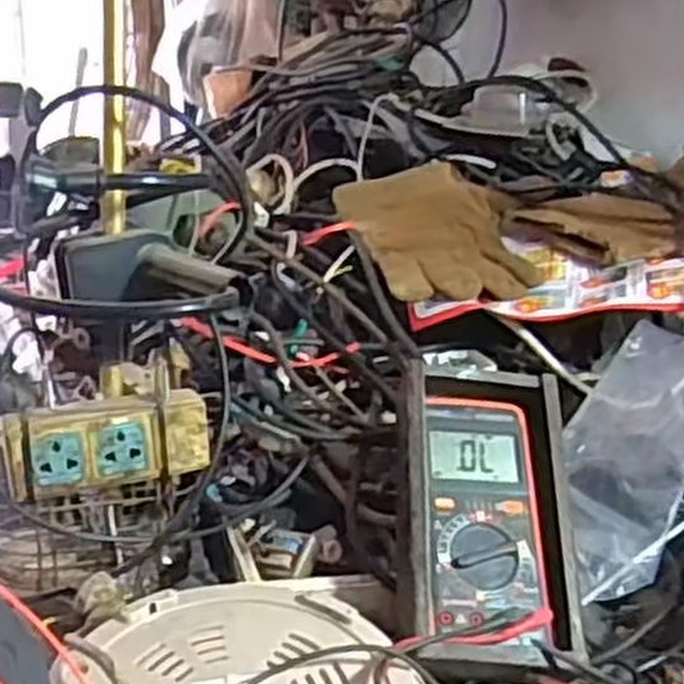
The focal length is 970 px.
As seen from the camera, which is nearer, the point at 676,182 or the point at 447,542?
the point at 447,542

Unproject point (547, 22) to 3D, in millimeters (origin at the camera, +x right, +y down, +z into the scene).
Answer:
(280, -435, 1369)

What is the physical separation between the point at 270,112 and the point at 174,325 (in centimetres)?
51.7

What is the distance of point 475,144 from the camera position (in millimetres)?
1120

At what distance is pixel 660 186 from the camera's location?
40.74 inches

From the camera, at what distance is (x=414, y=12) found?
1424mm

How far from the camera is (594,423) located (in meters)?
0.74

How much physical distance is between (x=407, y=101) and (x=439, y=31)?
1.248 feet

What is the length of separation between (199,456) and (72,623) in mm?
138

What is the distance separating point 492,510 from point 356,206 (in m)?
0.43

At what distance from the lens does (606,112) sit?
4.247ft

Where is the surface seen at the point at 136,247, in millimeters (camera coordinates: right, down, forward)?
(-138, -63, 655)

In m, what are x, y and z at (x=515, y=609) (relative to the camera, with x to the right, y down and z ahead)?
(0.107, 0.165, 0.597)

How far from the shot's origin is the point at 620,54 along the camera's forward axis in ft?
4.14

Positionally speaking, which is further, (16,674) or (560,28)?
(560,28)

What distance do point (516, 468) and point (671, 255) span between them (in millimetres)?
323

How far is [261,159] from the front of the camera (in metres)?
1.12

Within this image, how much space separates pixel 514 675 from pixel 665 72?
0.86 meters

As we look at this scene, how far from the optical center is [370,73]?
1.18 meters

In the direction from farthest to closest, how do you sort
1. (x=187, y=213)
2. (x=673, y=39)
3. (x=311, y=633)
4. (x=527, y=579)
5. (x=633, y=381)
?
(x=673, y=39) > (x=187, y=213) > (x=633, y=381) > (x=527, y=579) > (x=311, y=633)

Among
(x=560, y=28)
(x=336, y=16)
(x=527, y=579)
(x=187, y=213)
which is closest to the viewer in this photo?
(x=527, y=579)

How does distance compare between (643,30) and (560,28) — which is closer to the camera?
(643,30)

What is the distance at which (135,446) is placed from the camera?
647 mm
